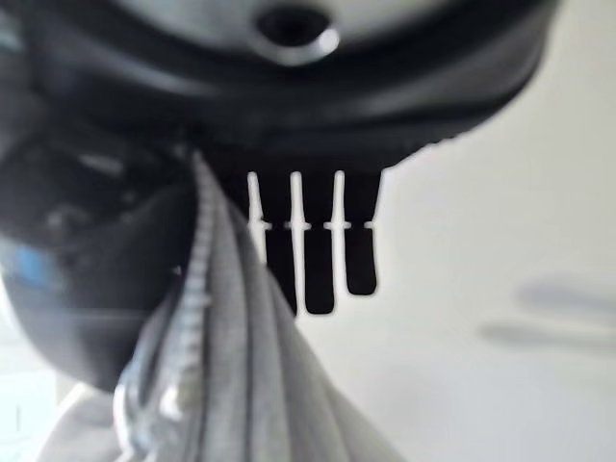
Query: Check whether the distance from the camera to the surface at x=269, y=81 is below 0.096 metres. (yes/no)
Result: yes
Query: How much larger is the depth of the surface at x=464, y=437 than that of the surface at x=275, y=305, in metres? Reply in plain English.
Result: The surface at x=464, y=437 is 0.334 metres farther back.
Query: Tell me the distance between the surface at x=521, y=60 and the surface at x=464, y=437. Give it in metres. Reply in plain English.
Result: That's roughly 0.479 metres.
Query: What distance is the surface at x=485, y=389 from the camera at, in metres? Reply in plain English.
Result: It's about 0.392 metres away.
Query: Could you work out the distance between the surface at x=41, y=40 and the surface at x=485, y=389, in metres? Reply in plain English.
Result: ~0.503 metres
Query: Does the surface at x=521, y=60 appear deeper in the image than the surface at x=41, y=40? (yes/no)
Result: yes
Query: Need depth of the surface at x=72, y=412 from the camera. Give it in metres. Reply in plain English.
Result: 0.059 metres or so.
